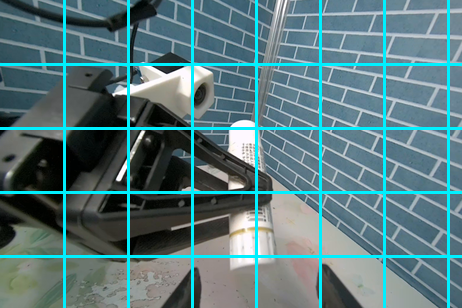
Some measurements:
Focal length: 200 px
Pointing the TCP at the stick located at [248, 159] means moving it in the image up.
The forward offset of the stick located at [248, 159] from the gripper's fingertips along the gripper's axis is 0.053 metres.
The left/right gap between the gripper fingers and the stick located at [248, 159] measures 0.003 metres to the left.
